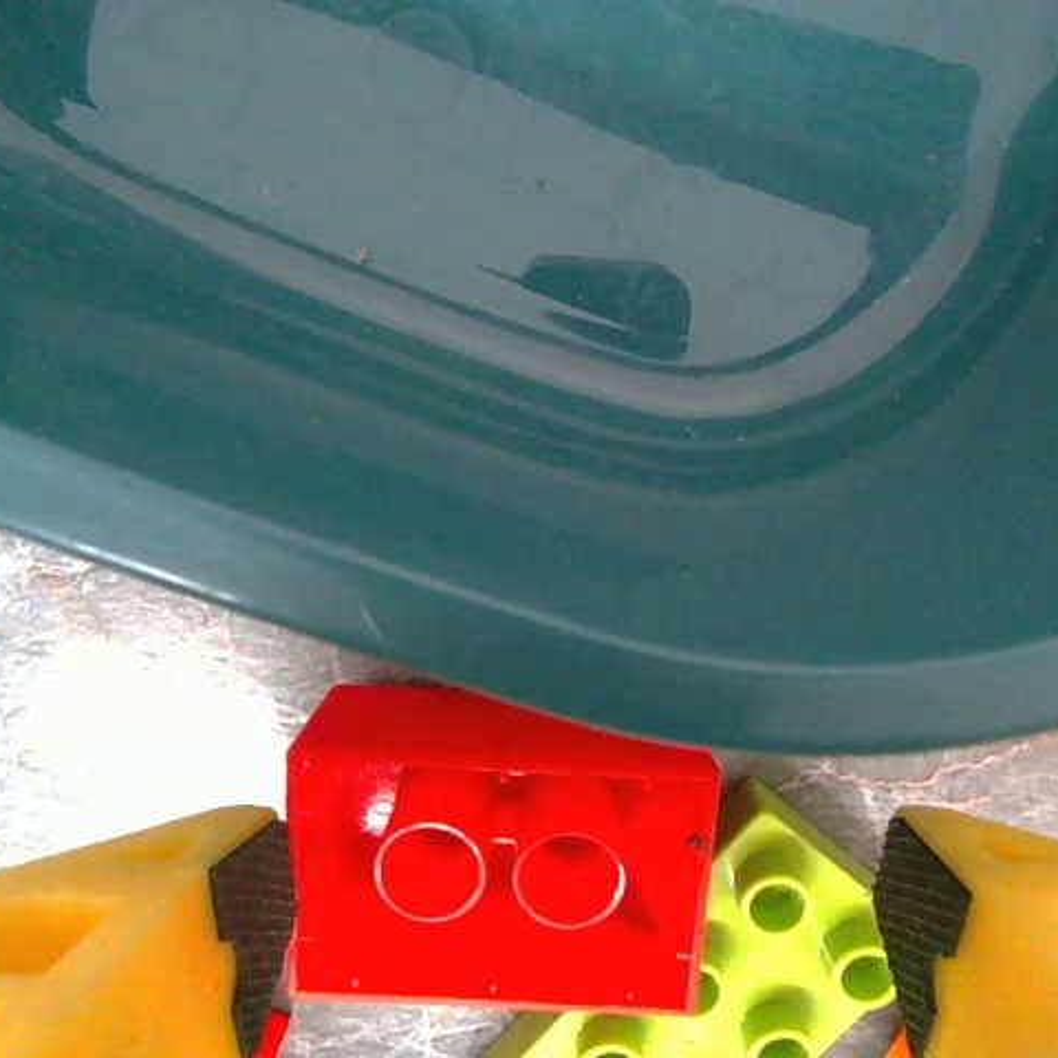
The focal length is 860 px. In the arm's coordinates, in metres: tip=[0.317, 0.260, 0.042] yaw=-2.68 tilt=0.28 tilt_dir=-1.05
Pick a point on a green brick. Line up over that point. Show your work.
Green brick: pixel (794, 953)
Spot straight below the gripper: (583, 827)
Gap right in the image: about 0.027 m
Gap up in the image: about -0.026 m
Image right, in the arm's axes = (cos(yaw), sin(yaw)) = (cos(-2.68), sin(-2.68)) = (-0.895, -0.445)
Image up, in the arm's axes = (-sin(yaw), cos(yaw)) = (0.445, -0.895)
Move = gap right * image right + gap up * image up = 0.027 * (-0.895, -0.445) + (-0.026) * (0.445, -0.895) = (-0.036, 0.011) m
Target = tip + move = (0.317, 0.260) + (-0.036, 0.011) = (0.281, 0.271) m
Distance to move = sqrt((-0.036)^2 + 0.011^2) = 0.038 m
Lined up to begin with (within 0.02 m)? 0.038 >= 0.02, so no
